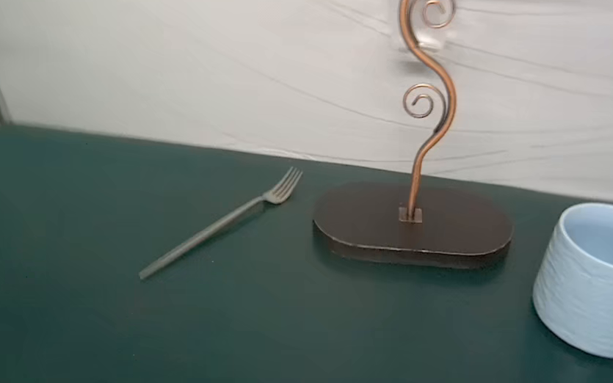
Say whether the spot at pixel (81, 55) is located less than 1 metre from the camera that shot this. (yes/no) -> Yes.
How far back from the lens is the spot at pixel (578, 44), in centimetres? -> 53.6 centimetres.
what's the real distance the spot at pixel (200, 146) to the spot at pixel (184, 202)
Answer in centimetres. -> 15.4 centimetres.
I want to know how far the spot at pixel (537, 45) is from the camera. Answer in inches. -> 21.6 inches.
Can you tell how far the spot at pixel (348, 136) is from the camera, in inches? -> 26.3 inches.
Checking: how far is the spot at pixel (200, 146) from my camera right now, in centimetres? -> 73.3 centimetres.
